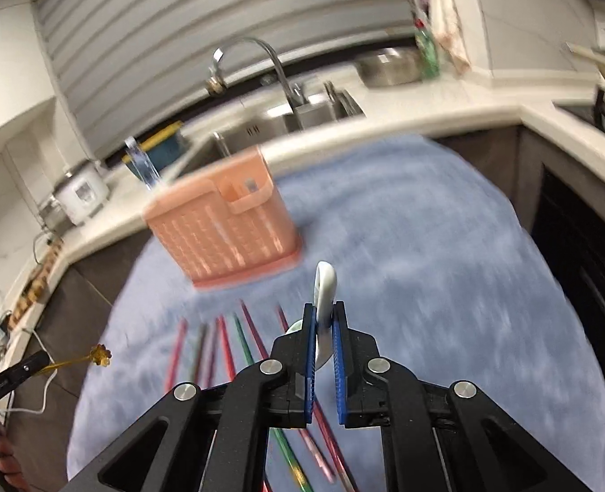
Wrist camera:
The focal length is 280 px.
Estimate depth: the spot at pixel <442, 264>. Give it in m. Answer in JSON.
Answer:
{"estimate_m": 0.271}
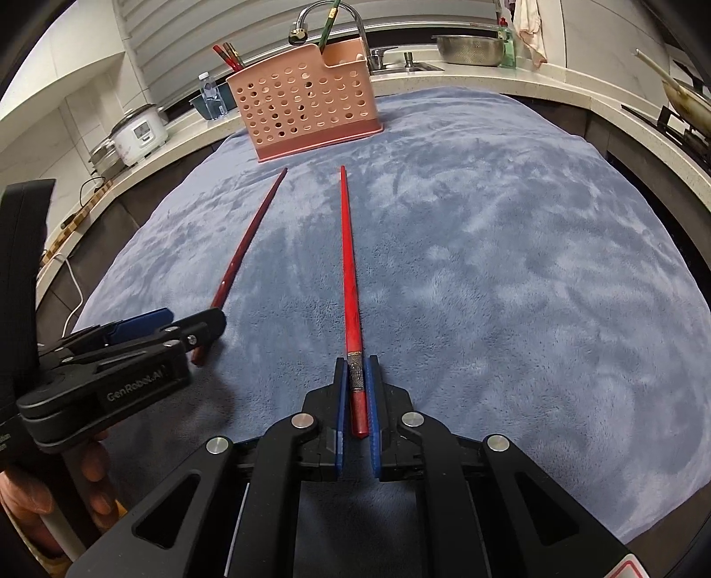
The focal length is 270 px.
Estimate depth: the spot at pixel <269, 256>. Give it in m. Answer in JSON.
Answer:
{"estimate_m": 0.191}
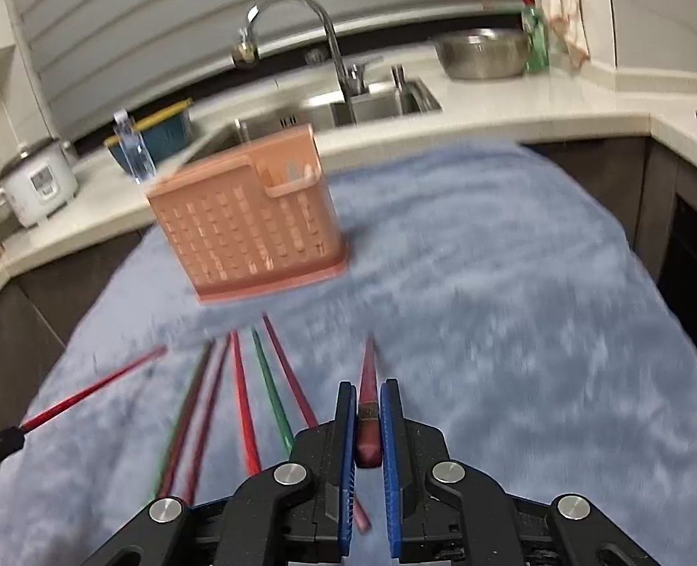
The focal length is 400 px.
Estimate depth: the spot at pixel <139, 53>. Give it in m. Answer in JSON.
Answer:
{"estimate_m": 1.034}
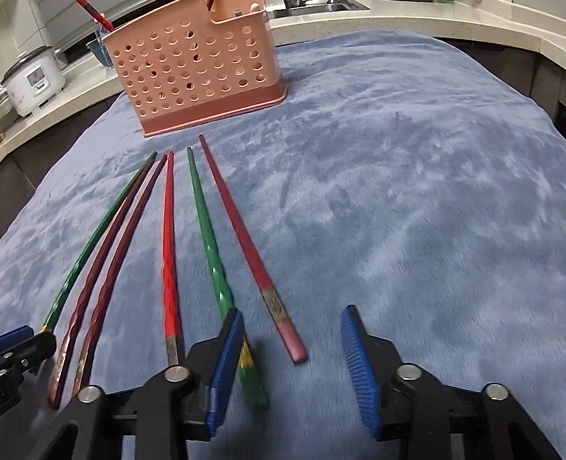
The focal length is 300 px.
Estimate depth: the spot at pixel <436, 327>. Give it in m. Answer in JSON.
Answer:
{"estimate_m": 0.117}
